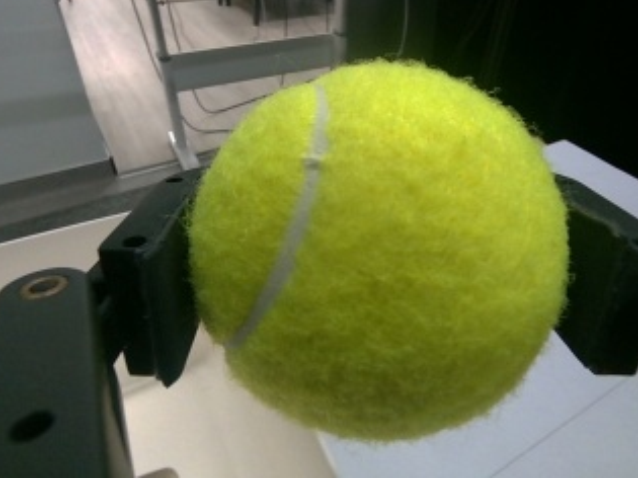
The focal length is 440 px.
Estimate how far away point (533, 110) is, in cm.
152.4
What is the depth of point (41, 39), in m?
1.410
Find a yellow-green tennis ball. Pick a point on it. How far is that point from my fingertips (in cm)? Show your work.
Where the fingertips would meet: at (355, 215), depth ≈ 10.8 cm
Yellow-green tennis ball: at (379, 248), depth ≈ 6.5 cm
Forward = object depth - fingertip depth = 6.5 - 10.8 = -4.3 cm
Right of the fingertips ≈ 0.2 cm
Down from the fingertips ≈ 0.7 cm
Distance = √(forward² + right² + down²) = √((-4.3)² + 0.2² + 0.7²) = 4.4 cm
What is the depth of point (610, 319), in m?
0.082
